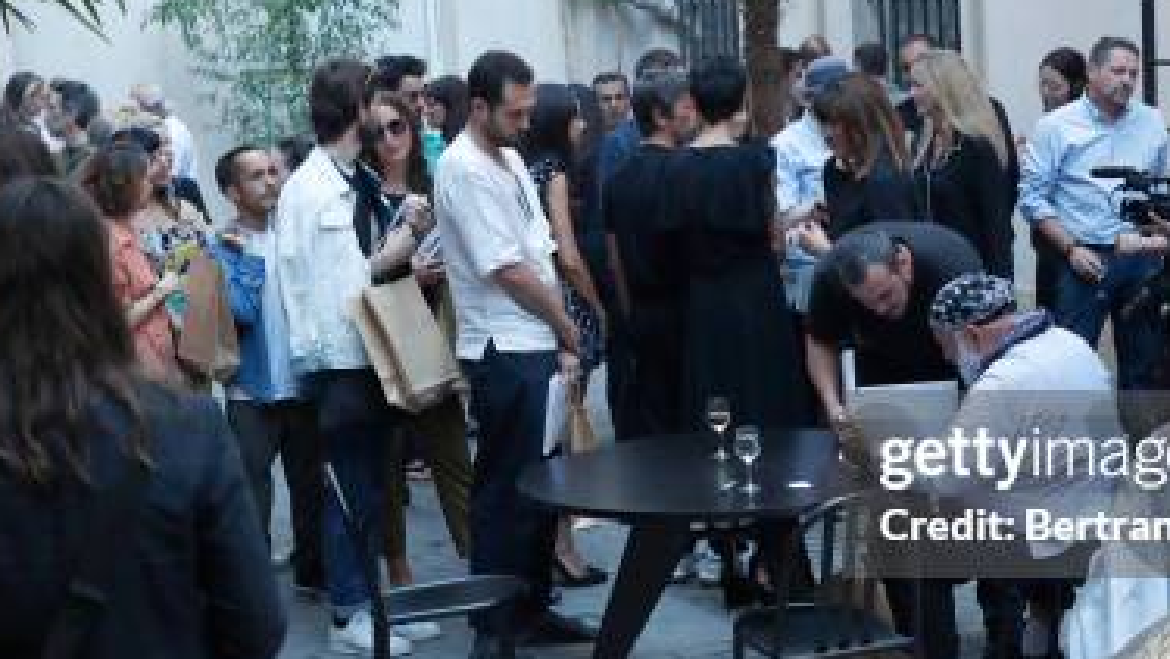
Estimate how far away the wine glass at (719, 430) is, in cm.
679.5
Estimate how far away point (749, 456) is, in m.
6.543
